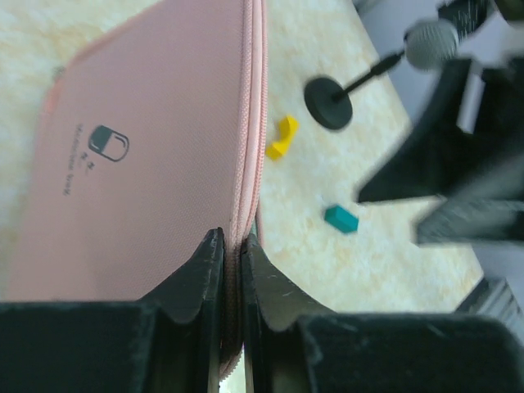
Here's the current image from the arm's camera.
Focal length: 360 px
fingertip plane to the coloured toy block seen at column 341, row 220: 251 mm.
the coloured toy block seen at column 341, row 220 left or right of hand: Right.
